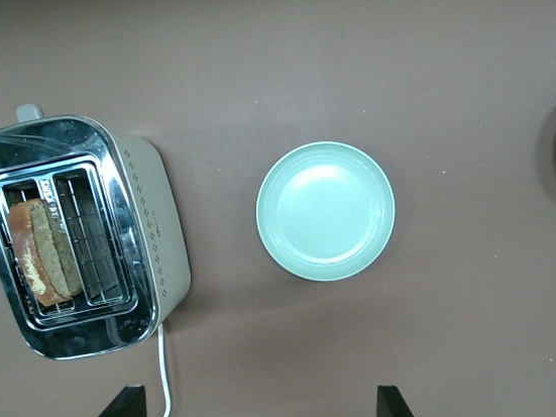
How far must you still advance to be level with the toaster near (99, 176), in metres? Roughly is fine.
Around 0.24 m forward.
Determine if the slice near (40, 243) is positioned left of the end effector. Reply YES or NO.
YES.
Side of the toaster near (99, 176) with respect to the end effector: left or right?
Going by the photo, left.
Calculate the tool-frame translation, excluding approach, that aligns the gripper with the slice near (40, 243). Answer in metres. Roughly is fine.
Go 0.22 m left and 0.05 m up.
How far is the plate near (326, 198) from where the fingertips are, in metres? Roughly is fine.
approx 0.43 m
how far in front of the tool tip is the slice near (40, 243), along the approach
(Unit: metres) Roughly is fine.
Approximately 0.20 m.
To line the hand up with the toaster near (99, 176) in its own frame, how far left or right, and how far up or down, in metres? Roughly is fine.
Go 0.18 m left and 0.11 m up.
